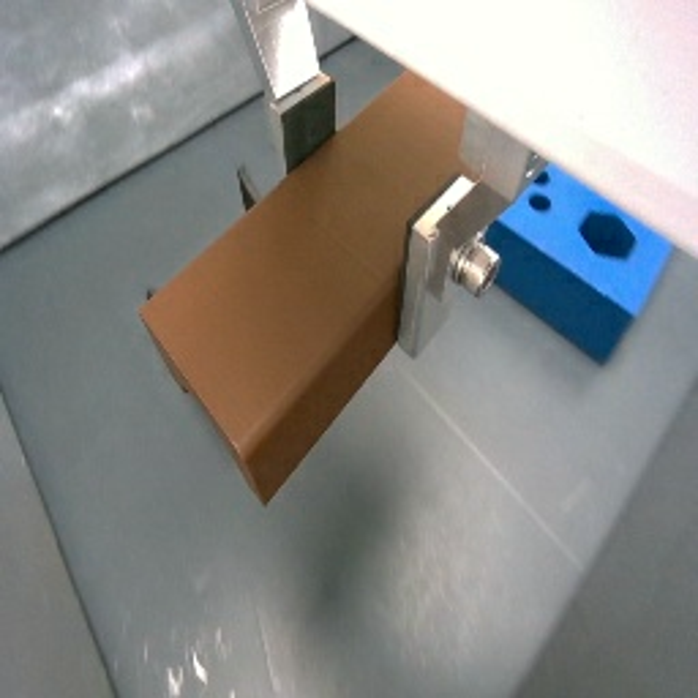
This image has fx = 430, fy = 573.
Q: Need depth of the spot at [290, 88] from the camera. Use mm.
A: 130 millimeters.
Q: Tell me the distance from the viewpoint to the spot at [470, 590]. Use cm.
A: 26.9 centimeters.
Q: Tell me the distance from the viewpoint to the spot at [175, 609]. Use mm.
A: 269 millimeters.
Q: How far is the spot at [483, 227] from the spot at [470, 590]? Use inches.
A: 8.4 inches.
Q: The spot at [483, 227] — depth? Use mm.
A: 113 millimeters.
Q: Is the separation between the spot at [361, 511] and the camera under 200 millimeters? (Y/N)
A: N.
